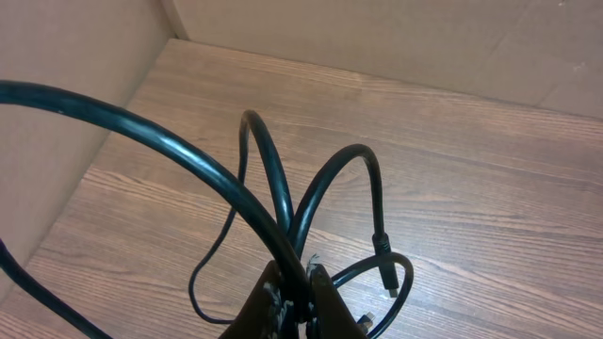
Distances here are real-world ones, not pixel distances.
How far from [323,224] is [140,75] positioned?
0.557m

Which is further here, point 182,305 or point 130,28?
point 130,28

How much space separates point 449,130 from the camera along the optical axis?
633 millimetres

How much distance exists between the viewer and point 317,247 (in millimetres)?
543

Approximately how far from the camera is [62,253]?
55.6cm

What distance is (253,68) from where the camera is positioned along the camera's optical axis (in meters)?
0.726

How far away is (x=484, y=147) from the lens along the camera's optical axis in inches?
24.14

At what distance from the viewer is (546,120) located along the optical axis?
63.5 centimetres

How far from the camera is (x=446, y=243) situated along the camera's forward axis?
53.7 centimetres

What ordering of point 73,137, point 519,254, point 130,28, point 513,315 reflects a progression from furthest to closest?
point 130,28, point 73,137, point 519,254, point 513,315

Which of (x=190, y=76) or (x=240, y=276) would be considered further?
(x=190, y=76)

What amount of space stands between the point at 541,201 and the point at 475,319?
10.18 inches

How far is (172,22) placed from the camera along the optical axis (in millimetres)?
740

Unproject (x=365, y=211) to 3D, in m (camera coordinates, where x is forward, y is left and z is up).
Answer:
(0.567, -0.116, -0.077)

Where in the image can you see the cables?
(374, 192)

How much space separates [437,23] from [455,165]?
0.878 ft

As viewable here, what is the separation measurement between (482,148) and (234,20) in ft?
1.954

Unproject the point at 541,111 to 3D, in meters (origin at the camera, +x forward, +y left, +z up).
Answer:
(0.644, -0.508, 0.124)
